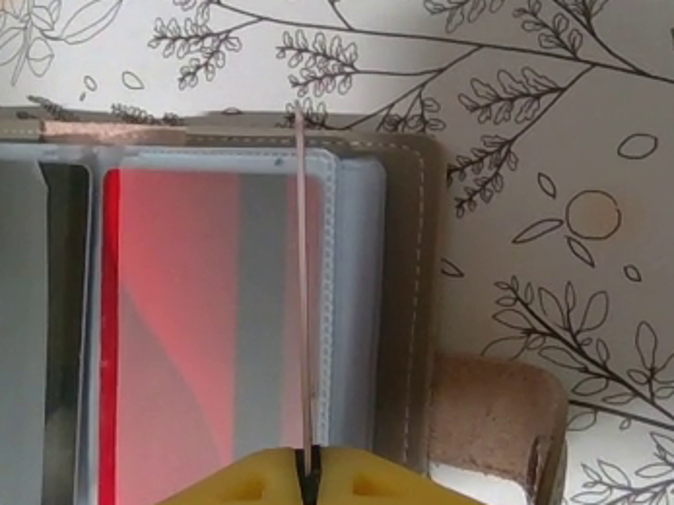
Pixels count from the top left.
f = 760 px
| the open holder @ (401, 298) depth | 147 millimetres. |
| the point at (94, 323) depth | 171 millimetres. |
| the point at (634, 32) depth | 130 millimetres. |
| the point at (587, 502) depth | 139 millimetres. |
